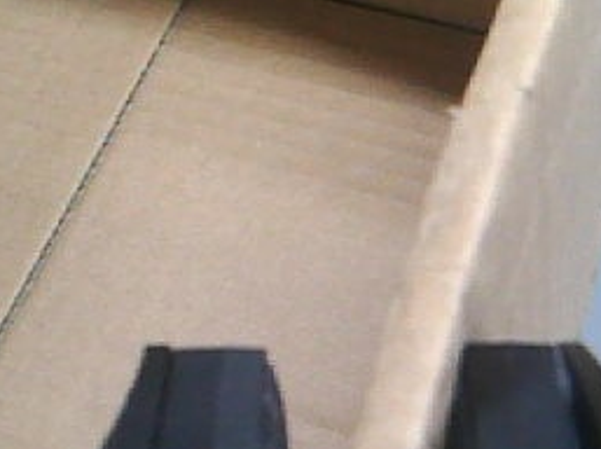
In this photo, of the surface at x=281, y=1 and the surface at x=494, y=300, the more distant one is the surface at x=281, y=1.
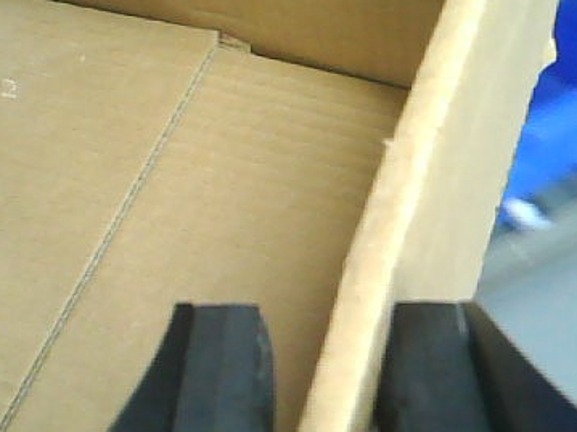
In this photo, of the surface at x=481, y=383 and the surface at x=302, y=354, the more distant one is the surface at x=302, y=354.
